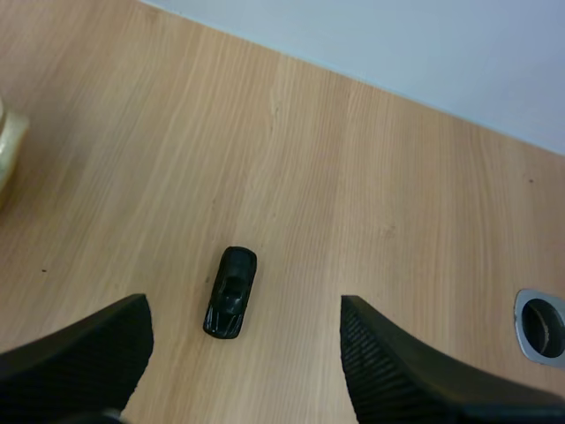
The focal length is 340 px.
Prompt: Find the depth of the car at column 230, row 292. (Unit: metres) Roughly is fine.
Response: Approx. 0.25 m

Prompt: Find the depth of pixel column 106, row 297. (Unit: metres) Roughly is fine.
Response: Approx. 0.24 m

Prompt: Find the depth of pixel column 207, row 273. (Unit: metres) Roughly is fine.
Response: Approx. 0.27 m

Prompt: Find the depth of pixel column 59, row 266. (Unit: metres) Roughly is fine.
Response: Approx. 0.24 m

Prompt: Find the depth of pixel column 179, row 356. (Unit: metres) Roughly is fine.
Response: Approx. 0.24 m

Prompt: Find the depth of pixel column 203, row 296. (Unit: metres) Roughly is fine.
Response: Approx. 0.26 m

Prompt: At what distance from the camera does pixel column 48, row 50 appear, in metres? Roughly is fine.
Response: Approx. 0.29 m

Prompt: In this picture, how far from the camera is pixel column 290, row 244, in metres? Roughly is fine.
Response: Approx. 0.29 m

